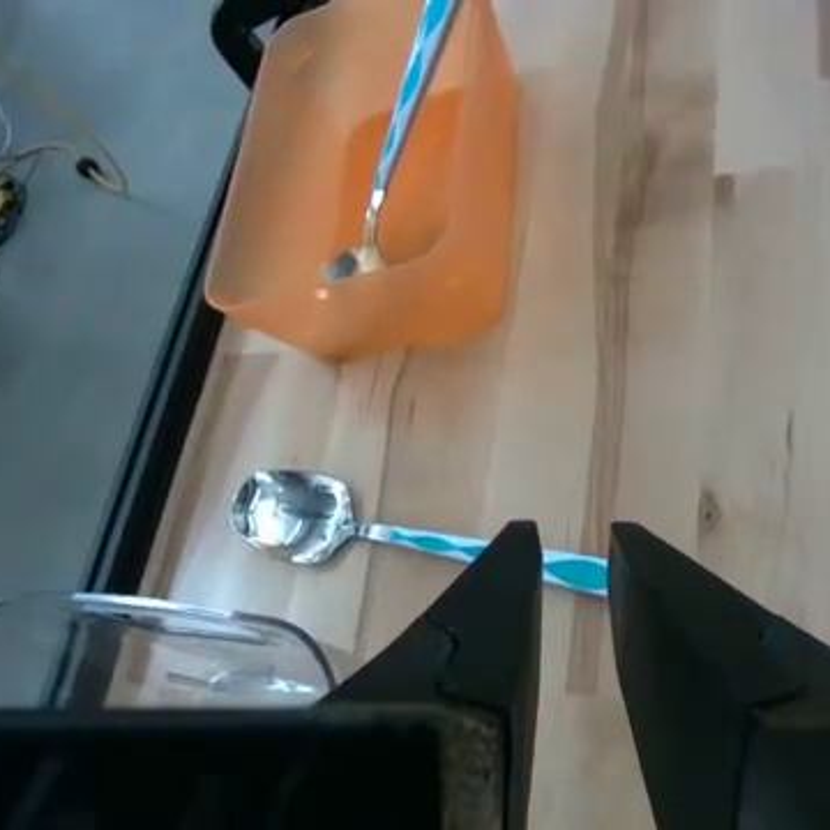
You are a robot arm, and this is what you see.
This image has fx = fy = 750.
If this photo were flipped vertically, top to bottom, would the light-blue-handled spoon at (293, 515) be on the left or right side of the light-blue handle at (575, 572)?
left
To move the view from the light-blue-handled spoon at (293, 515) over to the light-blue handle at (575, 572), should the camera pan right or left?
right
